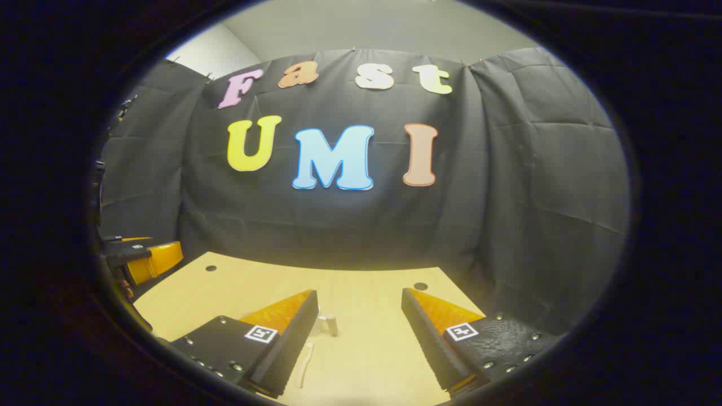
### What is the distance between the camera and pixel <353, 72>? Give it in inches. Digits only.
27.3

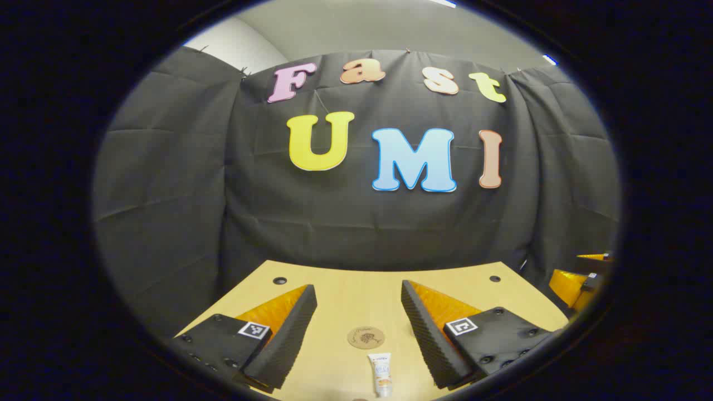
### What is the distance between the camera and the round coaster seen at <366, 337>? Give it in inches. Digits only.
14.1

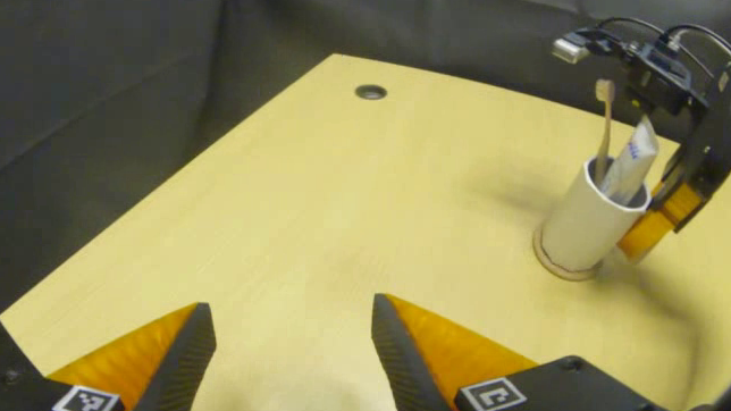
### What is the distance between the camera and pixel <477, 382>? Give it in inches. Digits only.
3.7

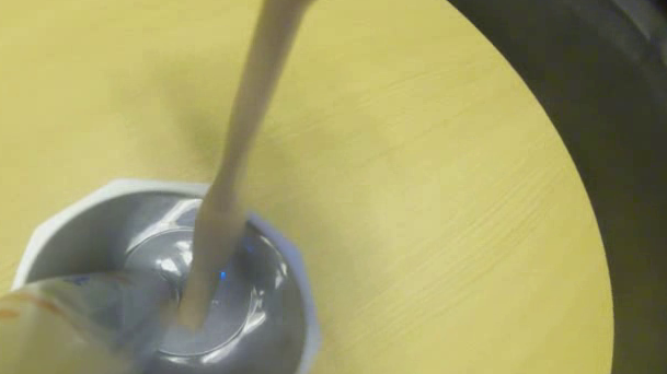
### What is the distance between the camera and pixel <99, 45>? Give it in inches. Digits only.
6.9

